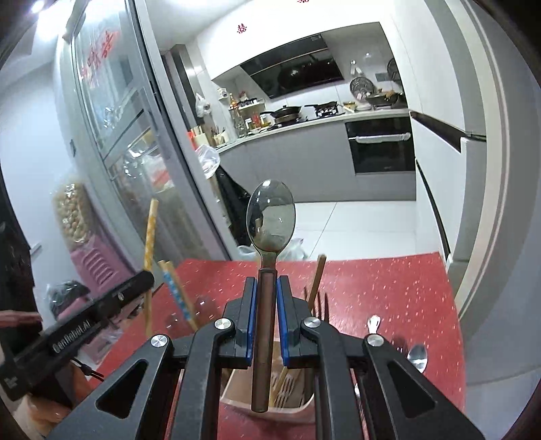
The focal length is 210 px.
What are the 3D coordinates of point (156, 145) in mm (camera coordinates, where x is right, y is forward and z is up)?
(-333, 535, 262)

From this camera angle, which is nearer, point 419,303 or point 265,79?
point 419,303

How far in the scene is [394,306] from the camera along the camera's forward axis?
0.300 meters

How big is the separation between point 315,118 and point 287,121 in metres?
0.331

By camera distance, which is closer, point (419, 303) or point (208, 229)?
point (419, 303)

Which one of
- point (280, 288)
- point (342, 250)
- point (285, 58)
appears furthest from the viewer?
point (285, 58)

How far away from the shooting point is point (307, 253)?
4.657 feet

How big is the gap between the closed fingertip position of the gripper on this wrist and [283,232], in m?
0.038

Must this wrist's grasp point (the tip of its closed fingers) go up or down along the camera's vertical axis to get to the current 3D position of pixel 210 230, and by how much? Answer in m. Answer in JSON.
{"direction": "up", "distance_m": 0.039}

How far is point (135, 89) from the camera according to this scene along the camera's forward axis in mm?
406

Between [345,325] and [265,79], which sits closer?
[345,325]

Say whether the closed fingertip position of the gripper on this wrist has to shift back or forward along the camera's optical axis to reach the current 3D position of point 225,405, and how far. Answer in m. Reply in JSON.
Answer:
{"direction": "forward", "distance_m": 0.110}

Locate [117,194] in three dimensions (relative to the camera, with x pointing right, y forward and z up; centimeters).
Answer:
(-77.3, 87.7, 19.3)

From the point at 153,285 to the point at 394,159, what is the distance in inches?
70.13

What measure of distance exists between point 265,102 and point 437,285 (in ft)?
8.056

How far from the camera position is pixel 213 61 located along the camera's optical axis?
1685 mm

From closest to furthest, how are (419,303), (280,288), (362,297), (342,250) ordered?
(280,288) → (419,303) → (362,297) → (342,250)

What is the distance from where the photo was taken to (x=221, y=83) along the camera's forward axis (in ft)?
6.430

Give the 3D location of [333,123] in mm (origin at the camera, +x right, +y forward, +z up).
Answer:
(565, 1471, 885)

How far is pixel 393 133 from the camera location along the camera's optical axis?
126.2 cm

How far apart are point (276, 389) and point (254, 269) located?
0.354 meters

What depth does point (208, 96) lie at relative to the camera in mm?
1998

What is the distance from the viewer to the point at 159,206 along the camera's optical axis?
28.87 inches

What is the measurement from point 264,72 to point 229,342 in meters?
2.495

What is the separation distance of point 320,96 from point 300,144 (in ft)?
2.206

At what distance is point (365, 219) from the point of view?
4.970 ft

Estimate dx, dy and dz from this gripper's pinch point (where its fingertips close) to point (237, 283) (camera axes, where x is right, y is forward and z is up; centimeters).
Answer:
(-7.0, 37.8, -9.4)
